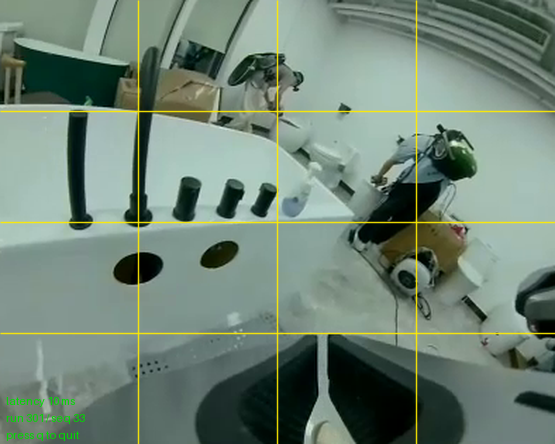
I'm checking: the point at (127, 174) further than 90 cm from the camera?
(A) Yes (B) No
B
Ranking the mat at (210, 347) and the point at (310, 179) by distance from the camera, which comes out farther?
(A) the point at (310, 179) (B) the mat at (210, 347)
B
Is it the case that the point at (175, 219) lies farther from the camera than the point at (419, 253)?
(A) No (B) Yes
A
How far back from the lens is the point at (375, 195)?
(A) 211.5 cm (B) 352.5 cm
A
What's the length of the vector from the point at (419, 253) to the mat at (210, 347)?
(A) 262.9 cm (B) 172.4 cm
B
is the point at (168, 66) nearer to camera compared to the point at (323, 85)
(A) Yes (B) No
A
